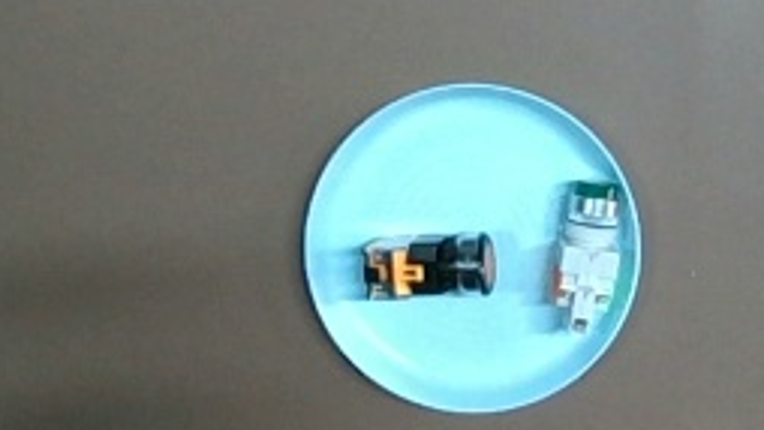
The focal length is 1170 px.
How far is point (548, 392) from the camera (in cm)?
65.0
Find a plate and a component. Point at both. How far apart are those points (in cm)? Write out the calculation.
Plate: at (464, 154), depth ≈ 65.0 cm
Component: at (398, 266), depth ≈ 62.5 cm
Gap across the image ≈ 7.0 cm
Depth gap = 65.0 − 62.5 = 2.5 cm
Straight-line distance = √(gap across the image² + depth gap²) = √(7.0² + 2.5²) = 7.4 cm
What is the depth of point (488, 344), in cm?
66.2
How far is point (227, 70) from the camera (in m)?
0.651
